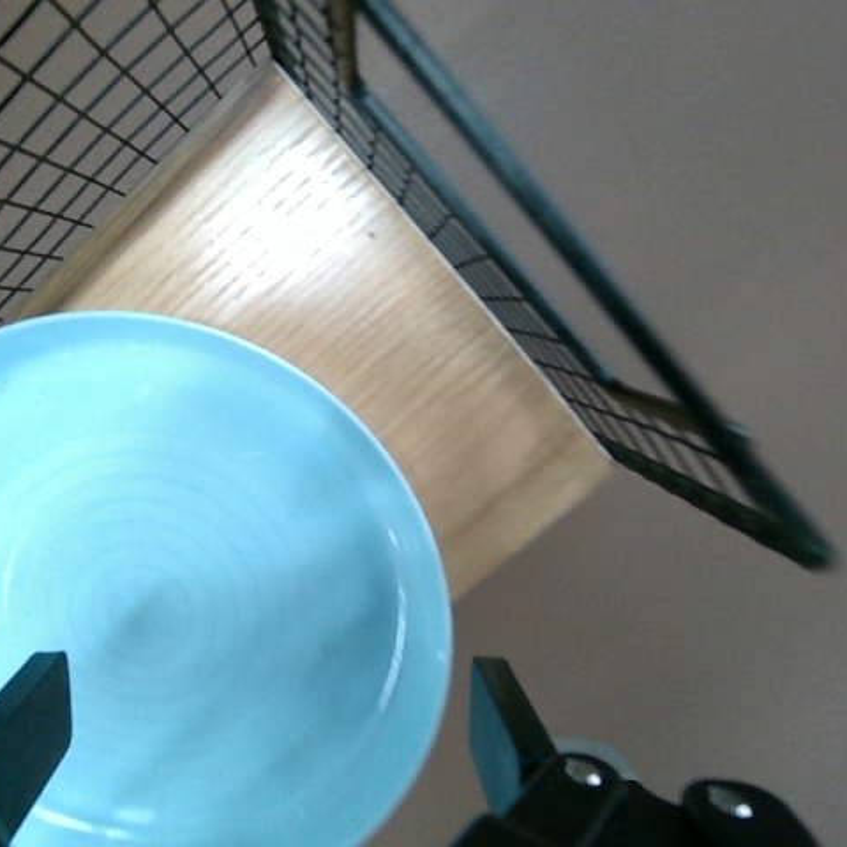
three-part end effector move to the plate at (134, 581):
4.4 cm to the left, 1.0 cm up and 3.9 cm forward
